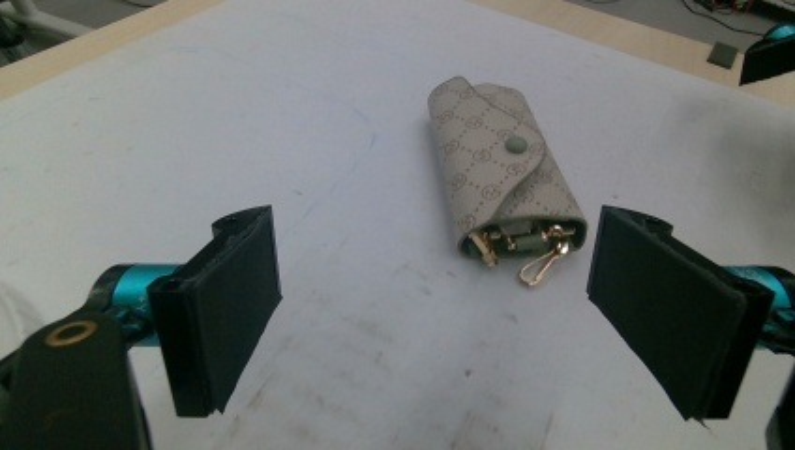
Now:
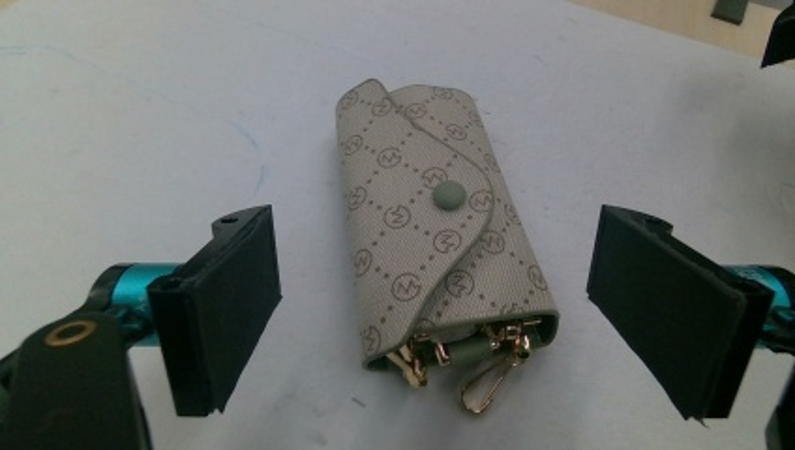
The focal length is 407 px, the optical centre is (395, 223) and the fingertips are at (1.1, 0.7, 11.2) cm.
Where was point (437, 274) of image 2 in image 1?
[510, 185]
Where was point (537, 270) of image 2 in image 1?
[572, 197]
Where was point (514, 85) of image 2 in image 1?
[551, 96]
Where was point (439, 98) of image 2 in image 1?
[504, 93]
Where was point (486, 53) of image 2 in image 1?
[530, 73]
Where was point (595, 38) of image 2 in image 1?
[614, 68]
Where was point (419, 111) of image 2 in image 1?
[491, 99]
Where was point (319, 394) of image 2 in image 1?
[424, 267]
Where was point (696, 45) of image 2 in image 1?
[692, 78]
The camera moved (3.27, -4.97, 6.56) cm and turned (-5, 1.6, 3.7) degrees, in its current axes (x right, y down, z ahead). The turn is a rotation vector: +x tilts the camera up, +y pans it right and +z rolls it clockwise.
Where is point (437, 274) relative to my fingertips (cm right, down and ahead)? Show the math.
In image 1: (510, 185)
Lens distortion: small
With the camera's turn undone = (510, 185) rotated by (5, -1.6, -3.7) degrees = (495, 142)
Disparity in y = 142 - 274 = -132 px
Pixels from centre = 142 - 223 = -81 px
Depth = (focal length * move down - pixels from centre * move ahead) / disparity = (407 * (-4.97) - (-81) * 6.56) / (-132) = (-2022.79 - (-531.36)) / (-132) = -1491.43 / (-132) = 11.3 cm
Right of the camera = (x - centre x) * depth / focal length = (437 - 395) * 11.3 / 407 = 1.2 cm
Down from the camera = (y - centre y) * depth / focal length = (274 - 223) * 11.3 / 407 = 1.4 cm
From the fingertips = (right, down, depth) - fingertips = (1.2, 1.4, 11.3) - (1.1, 0.7, 11.2) = (0.1, 0.7, 0.1) cm
Is that point where the fingertips would close? yes
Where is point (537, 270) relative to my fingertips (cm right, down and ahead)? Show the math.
In image 1: (572, 197)
Lens distortion: small
With the camera's turn undone = (572, 197) rotated by (5, -1.6, -3.7) degrees = (557, 151)
Disparity in y = 151 - 270 = -119 px
Pixels from centre = 151 - 223 = -72 px
Depth = (focal length * move down - pixels from centre * move ahead) / disparity = (407 * (-4.97) - (-72) * 6.56) / (-119) = (-2022.79 - (-472.32)) / (-119) = -1550.47 / (-119) = 13.0 cm
Right of the camera = (x - centre x) * depth / focal length = (537 - 395) * 13.0 / 407 = 4.5 cm
Down from the camera = (y - centre y) * depth / focal length = (270 - 223) * 13.0 / 407 = 1.5 cm
From the fingertips = (right, down, depth) - fingertips = (4.5, 1.5, 13.0) - (1.1, 0.7, 11.2) = (3.4, 0.8, 1.8) cm
Is that point where the fingertips would close? maybe
